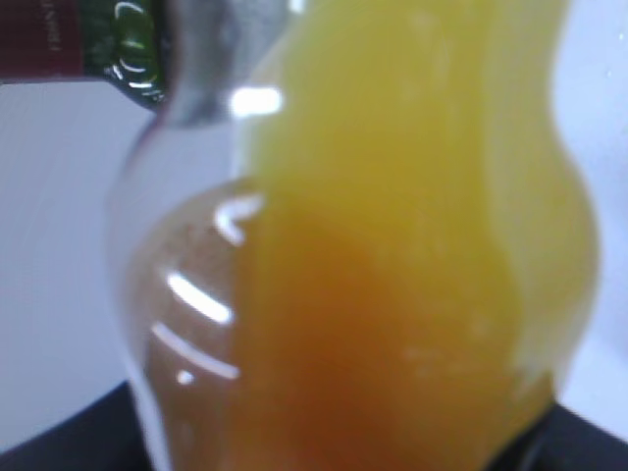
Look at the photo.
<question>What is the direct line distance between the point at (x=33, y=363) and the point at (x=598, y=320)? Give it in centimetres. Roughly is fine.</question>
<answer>About 36 cm, straight-line.</answer>
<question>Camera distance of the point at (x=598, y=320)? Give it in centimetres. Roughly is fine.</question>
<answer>16 cm or so.</answer>
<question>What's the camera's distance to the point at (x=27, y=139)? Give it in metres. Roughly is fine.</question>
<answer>About 0.31 m.</answer>
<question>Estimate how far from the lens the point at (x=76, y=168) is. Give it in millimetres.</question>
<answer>It's roughly 316 mm from the lens.</answer>
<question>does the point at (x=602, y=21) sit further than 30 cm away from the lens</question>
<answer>No.</answer>
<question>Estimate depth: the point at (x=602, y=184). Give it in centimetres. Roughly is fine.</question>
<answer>15 cm.</answer>
